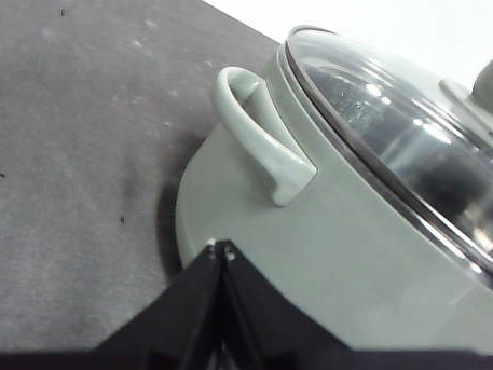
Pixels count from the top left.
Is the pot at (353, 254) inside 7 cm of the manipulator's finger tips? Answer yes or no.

no

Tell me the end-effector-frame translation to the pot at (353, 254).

right: 5.3 cm, down: 3.3 cm, forward: 5.6 cm

